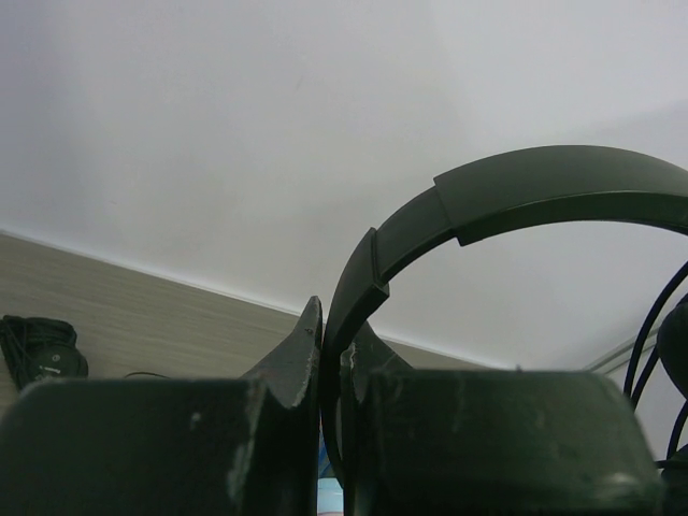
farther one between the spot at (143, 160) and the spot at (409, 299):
The spot at (409, 299).
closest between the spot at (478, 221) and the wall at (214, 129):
The spot at (478, 221).
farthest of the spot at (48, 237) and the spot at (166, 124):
The spot at (48, 237).
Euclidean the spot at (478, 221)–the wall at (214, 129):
20 in.
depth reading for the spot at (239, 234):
25 in.
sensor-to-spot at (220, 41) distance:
18 in.
